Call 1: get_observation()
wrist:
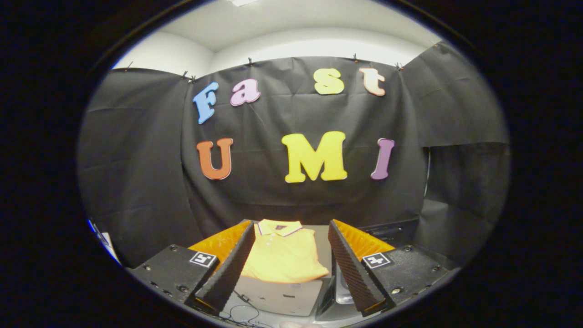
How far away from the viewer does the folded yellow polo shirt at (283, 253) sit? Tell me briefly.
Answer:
I'd say 0.330 meters.
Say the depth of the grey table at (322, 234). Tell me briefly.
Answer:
The grey table at (322, 234) sits about 0.477 meters away.
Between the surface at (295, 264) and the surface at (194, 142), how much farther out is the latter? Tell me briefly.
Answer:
by 0.609 meters
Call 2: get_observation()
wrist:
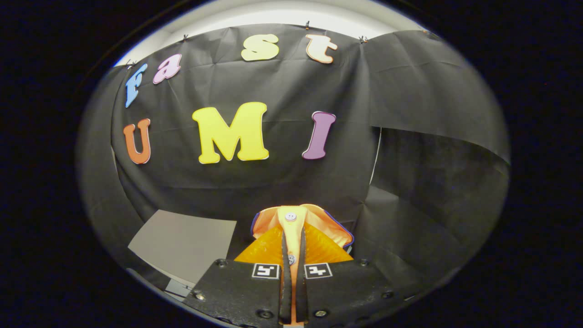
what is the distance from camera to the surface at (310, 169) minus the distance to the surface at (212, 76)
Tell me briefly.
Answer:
Just about 0.330 meters.
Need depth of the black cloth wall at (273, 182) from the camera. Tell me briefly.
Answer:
Estimated at 0.785 meters.
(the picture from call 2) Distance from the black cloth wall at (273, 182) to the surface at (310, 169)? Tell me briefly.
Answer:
I'd say 0.218 meters.
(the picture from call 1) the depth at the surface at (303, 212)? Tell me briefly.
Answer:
Maybe 0.872 meters.
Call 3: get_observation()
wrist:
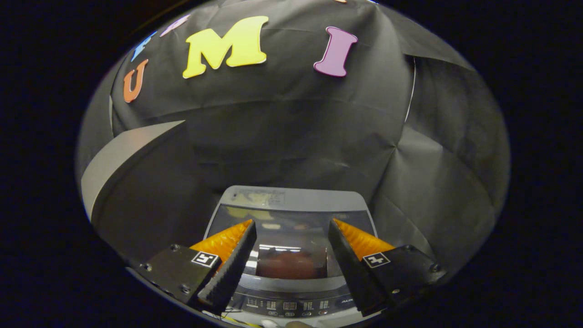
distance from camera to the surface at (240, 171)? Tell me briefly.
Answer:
The depth is 0.499 meters.
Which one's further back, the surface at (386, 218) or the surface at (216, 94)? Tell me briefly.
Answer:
The farther one is the surface at (386, 218).
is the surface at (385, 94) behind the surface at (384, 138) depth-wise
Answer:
No
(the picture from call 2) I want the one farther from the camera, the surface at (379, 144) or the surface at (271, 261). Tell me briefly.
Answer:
The surface at (379, 144) lies farther out.
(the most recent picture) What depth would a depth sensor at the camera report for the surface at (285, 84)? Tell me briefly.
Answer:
That's 0.326 meters.
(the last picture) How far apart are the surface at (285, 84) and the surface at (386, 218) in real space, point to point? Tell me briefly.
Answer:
Around 0.686 meters.
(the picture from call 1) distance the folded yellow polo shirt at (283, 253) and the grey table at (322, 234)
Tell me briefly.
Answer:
That's roughly 0.198 meters.
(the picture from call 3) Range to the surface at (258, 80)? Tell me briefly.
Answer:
Maybe 0.306 meters.
